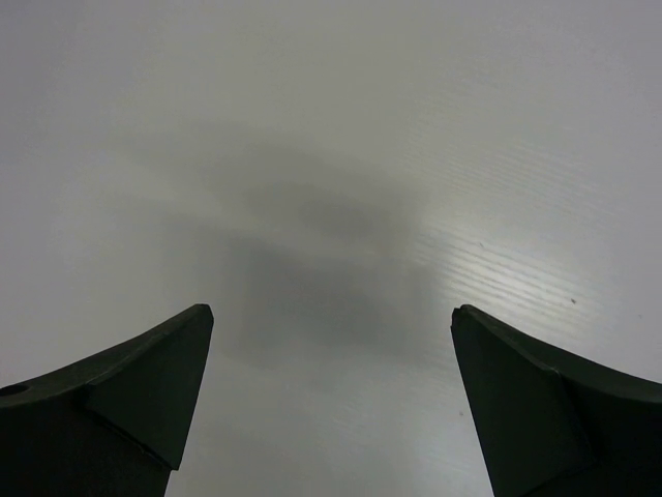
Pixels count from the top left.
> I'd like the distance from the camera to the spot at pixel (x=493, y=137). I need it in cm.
24.8
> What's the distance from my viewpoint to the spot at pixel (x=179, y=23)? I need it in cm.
26.9
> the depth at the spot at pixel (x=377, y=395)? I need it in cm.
26.4
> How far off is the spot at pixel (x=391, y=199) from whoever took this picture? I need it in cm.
25.7
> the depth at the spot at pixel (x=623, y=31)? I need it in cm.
23.5
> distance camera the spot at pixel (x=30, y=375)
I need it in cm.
29.5
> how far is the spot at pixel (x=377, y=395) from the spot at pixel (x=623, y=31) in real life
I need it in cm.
26.4
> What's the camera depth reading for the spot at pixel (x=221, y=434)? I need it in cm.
27.8
